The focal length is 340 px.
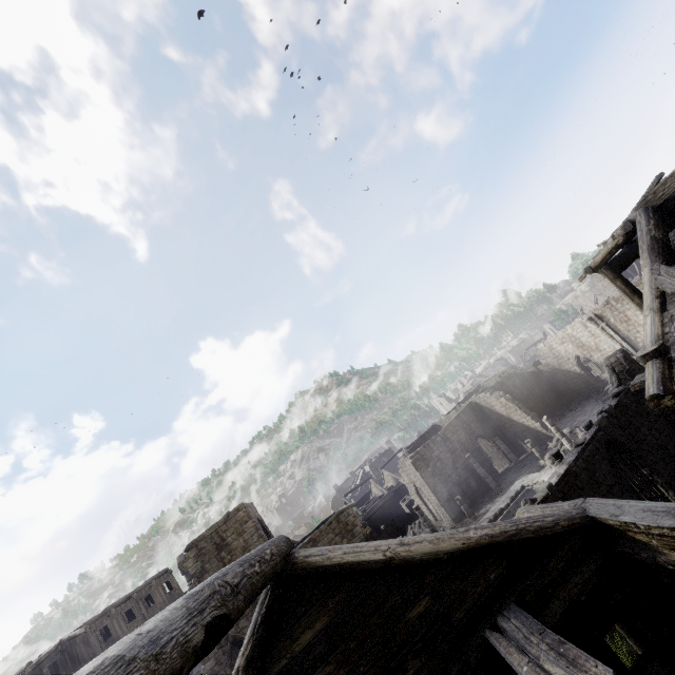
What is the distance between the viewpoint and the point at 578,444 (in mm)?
14867

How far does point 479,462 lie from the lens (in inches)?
1330

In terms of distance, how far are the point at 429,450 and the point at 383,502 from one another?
1648cm

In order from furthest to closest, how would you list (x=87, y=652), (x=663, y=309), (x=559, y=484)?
(x=87, y=652) → (x=559, y=484) → (x=663, y=309)

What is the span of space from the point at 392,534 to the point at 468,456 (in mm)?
14838

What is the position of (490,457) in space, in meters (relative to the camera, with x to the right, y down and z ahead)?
(16.26, 12.68, 35.75)

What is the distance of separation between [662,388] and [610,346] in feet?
104

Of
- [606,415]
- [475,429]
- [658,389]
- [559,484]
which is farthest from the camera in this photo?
[475,429]

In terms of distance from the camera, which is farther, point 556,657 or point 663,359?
point 663,359

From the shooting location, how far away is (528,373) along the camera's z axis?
39.5 m

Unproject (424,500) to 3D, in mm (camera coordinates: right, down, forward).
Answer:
(9120, 17079, 35375)

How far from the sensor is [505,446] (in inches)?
1250

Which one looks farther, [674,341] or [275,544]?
[674,341]

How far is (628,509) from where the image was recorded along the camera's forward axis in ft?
15.9

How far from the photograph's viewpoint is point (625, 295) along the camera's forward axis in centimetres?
1134

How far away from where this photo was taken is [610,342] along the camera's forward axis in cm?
3120

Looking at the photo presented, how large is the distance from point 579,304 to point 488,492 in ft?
168

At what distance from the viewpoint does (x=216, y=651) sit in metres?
19.2

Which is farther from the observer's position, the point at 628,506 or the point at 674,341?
the point at 674,341

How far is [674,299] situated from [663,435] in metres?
12.5

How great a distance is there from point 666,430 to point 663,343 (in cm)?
1294

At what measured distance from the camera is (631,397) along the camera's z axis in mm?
16344

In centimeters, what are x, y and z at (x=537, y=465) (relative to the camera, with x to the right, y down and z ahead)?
(1730, 1109, 2922)
